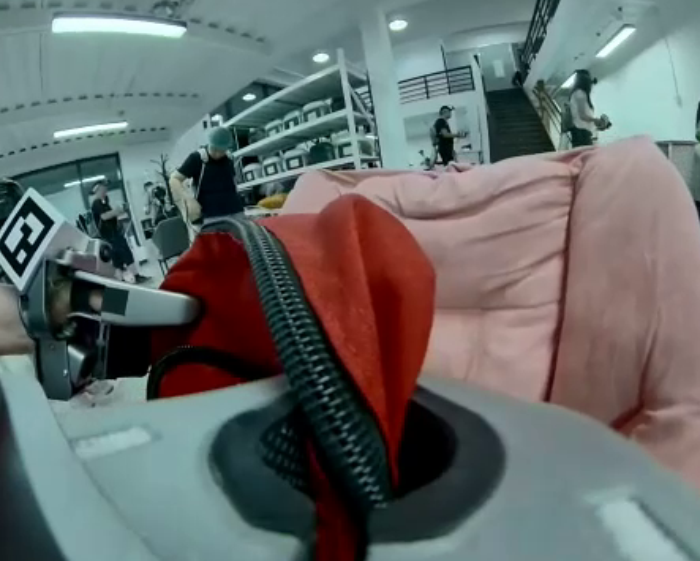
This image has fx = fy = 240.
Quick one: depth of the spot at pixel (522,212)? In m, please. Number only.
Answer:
0.261
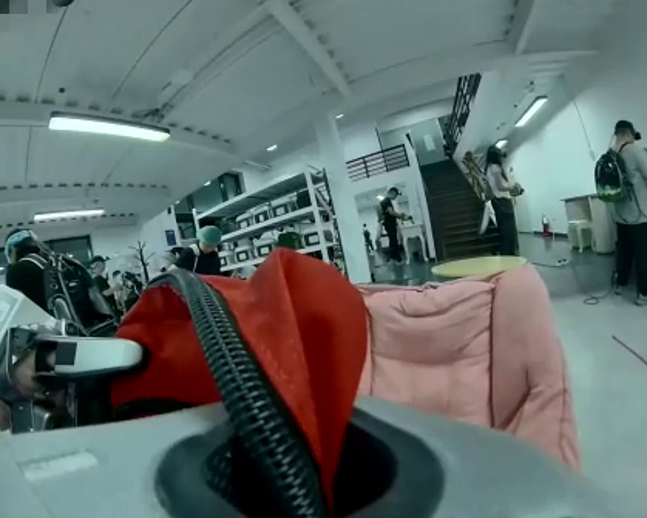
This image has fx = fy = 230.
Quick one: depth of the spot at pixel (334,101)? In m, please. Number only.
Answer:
2.653
